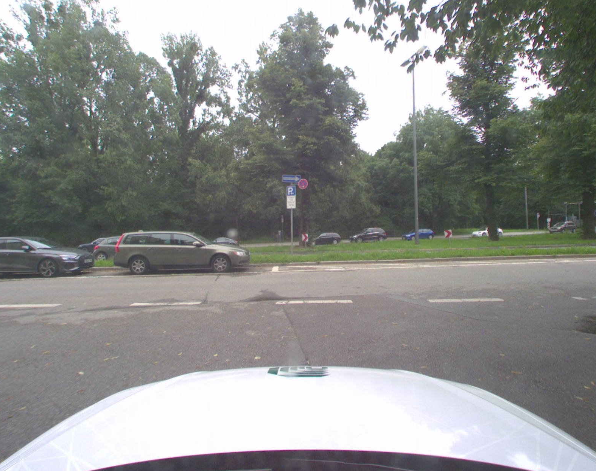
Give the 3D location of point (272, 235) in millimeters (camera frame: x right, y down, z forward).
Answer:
(-3720, -40, 52429)

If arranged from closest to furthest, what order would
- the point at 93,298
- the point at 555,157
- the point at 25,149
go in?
the point at 93,298 → the point at 555,157 → the point at 25,149

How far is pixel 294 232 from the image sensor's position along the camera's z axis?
2099 inches

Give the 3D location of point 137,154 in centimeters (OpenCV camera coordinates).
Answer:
(-1865, -926, 4228)

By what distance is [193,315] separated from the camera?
21.9ft

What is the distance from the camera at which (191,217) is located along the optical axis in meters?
49.7

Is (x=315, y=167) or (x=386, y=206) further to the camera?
(x=386, y=206)

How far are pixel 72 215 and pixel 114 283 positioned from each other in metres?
39.3

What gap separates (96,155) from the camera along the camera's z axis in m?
45.5

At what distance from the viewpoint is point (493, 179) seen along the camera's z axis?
2741 centimetres

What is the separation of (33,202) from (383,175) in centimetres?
4603

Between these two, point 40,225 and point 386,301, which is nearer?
point 386,301

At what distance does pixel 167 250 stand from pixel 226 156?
47.6m

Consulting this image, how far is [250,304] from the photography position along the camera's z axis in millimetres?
7554

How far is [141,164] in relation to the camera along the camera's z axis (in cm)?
4818

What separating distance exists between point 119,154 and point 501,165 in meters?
36.9

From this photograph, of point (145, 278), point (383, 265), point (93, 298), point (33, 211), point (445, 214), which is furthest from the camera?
point (445, 214)

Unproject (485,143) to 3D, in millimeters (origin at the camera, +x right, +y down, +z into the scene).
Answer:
(15061, -7316, 29573)

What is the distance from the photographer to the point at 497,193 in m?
32.6

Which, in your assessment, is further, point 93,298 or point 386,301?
point 93,298

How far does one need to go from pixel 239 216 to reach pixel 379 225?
837 inches

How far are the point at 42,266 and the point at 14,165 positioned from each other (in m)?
34.9

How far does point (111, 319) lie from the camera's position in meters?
6.37
